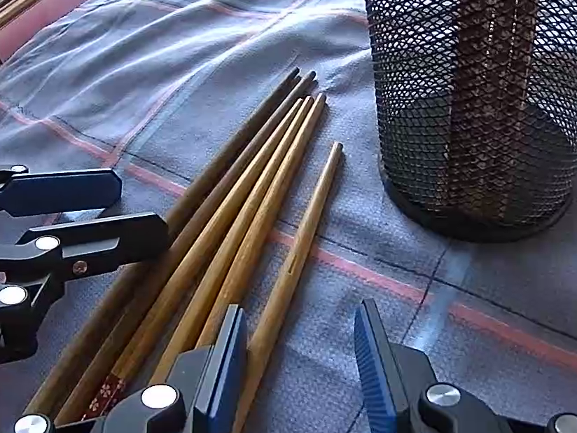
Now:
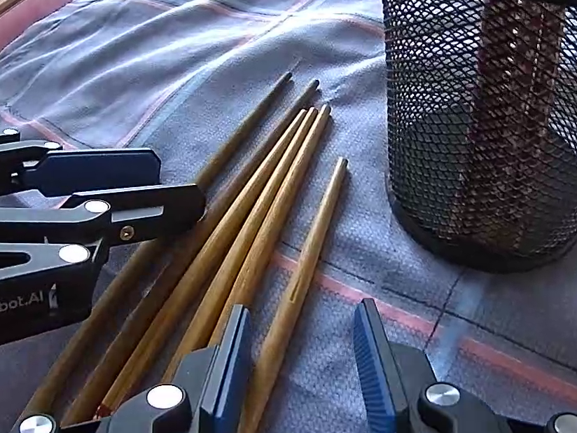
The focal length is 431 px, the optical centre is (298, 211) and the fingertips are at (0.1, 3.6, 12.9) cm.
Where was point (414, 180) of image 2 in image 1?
[404, 160]
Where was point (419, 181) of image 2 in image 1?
[409, 161]
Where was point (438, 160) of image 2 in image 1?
[427, 142]
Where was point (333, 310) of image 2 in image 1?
[328, 280]
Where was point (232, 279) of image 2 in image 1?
[230, 258]
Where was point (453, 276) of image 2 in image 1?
[441, 246]
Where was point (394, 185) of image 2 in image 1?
[385, 164]
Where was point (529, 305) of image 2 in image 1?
[515, 274]
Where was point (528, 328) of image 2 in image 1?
[515, 295]
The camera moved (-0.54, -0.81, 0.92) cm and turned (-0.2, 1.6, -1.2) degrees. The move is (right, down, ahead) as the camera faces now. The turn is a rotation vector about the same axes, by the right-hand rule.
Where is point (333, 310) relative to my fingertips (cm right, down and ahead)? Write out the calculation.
Same point in image 1: (328, 280)
Lens distortion: small
Without the rotation = (328, 280) rotated by (0.2, -1.6, 1.2) degrees = (314, 279)
Parallax in y = 279 − 310 = -31 px
Pixels from centre = 279 − 211 = 68 px
Depth = (focal length × move down − pixels from centre × move ahead) ÷ parallax = (431 × (-0.81) − 68 × 0.92) ÷ (-31) = (-349.11 − 62.56) ÷ (-31) = -411.67 ÷ (-31) = 13.3 cm
Right of the camera = (x − centre x) × depth ÷ focal length = (333 − 298) × 13.3 ÷ 431 = 1.1 cm
Down from the camera = (y − centre y) × depth ÷ focal length = (310 − 211) × 13.3 ÷ 431 = 3.1 cm
Offset = (right, down, depth) − fingertips = (1.1, 3.1, 13.3) − (0.1, 3.6, 12.9) = (1.0, -0.5, 0.4) cm
Would closing now pinch that exact spot? yes
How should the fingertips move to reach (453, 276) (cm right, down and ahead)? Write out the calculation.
Same point in image 1: (441, 246)
Lens distortion: small
Without the rotation = (441, 246) rotated by (0.2, -1.6, 1.2) degrees = (427, 247)
Parallax in y = 247 − 276 = -29 px
Pixels from centre = 247 − 211 = 36 px
Depth = (focal length × move down − pixels from centre × move ahead) ÷ parallax = (431 × (-0.81) − 36 × 0.92) ÷ (-29) = (-349.11 − 33.12) ÷ (-29) = -382.23 ÷ (-29) = 13.2 cm
Right of the camera ≈ 5.0 cm
Down from the camera ≈ 2.1 cm
Offset = (right, down, depth) − fingertips = (5.0, 2.1, 13.2) − (0.1, 3.6, 12.9) = (4.9, -1.5, 0.3) cm
Would closing now pinch that exact spot? maybe
